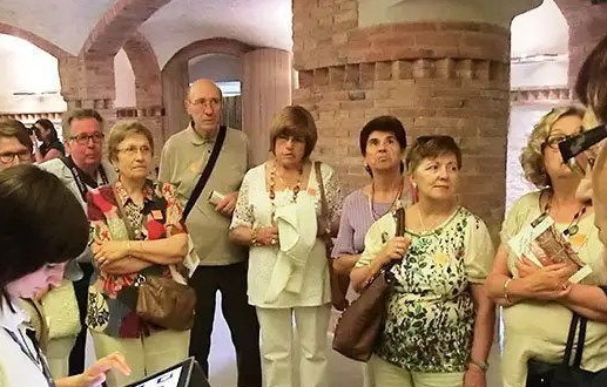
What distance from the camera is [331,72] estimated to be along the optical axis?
186 inches

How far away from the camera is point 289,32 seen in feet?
35.1

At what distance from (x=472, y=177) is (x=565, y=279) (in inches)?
95.1

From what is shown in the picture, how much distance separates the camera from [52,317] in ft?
8.83

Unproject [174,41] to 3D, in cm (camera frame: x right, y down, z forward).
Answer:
(-243, -285, 1162)

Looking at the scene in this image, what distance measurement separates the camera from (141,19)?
8.37 meters

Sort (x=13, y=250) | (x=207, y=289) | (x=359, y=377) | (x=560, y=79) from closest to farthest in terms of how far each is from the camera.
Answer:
(x=13, y=250), (x=207, y=289), (x=359, y=377), (x=560, y=79)

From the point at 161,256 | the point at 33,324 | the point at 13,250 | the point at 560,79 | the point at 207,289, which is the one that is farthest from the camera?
the point at 560,79

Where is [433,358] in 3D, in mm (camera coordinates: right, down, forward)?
(501, 636, 2376)

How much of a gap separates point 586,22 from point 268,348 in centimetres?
612

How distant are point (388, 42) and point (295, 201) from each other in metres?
1.83

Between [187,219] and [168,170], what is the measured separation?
0.33 m

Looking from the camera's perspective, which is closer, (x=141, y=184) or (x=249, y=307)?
(x=141, y=184)

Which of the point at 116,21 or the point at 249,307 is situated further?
the point at 116,21

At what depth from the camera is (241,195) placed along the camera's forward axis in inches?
124

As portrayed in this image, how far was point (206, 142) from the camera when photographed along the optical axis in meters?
3.51

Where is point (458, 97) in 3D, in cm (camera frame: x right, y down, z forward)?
(107, -66, 434)

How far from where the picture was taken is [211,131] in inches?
138

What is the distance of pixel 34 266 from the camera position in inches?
52.0

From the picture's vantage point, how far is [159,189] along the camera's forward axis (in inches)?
113

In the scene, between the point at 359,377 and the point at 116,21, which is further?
the point at 116,21

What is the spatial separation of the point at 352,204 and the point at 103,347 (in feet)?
4.29

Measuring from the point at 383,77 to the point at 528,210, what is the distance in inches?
90.4
